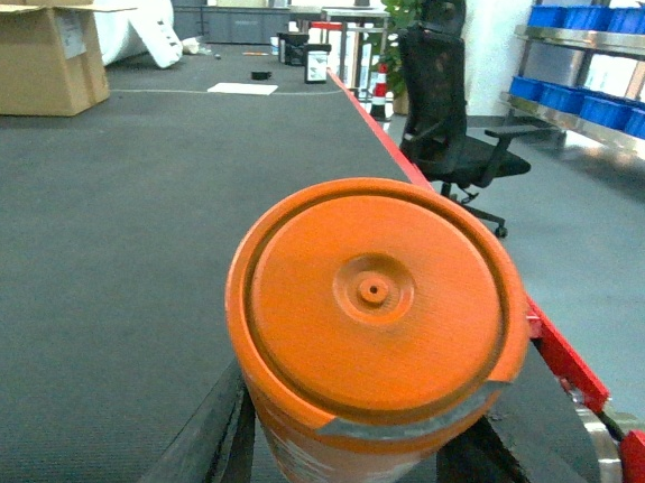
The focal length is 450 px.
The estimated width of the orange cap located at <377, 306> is 44 millimetres.
